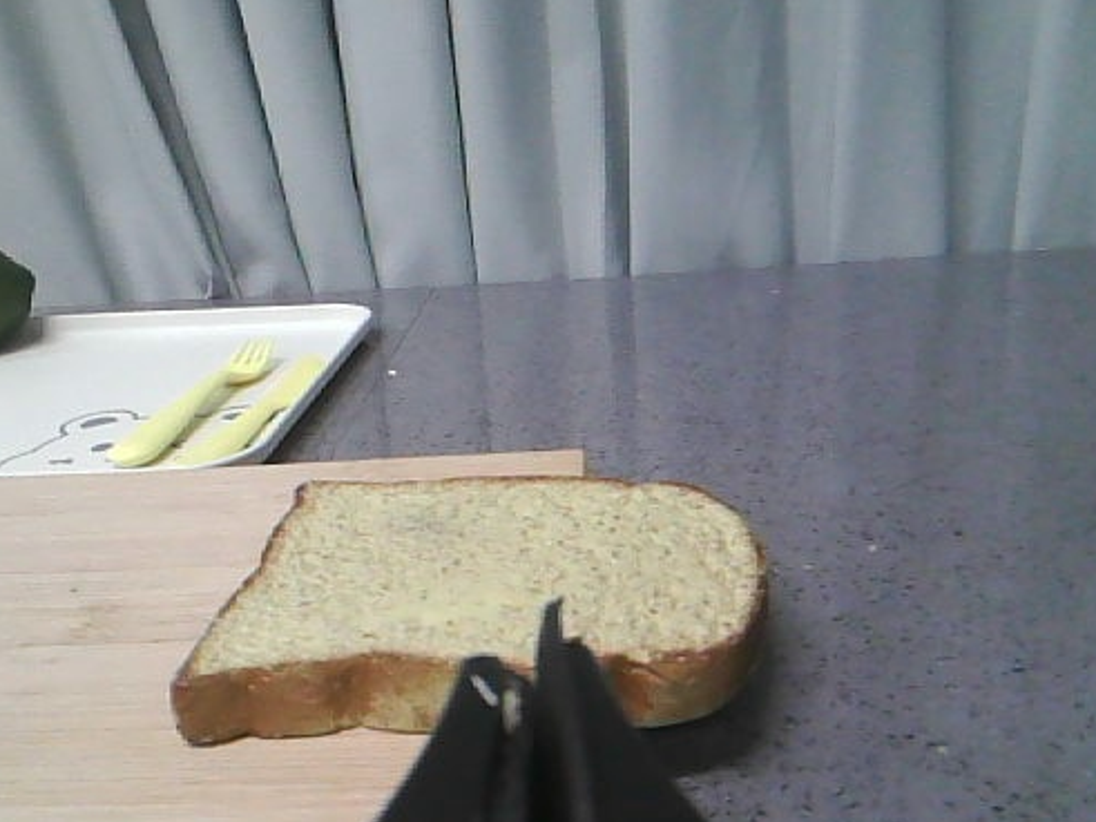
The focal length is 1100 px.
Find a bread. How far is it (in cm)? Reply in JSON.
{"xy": [496, 588], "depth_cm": 28.8}
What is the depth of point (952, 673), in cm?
29.3
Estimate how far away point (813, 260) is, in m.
0.74
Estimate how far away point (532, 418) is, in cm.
50.6
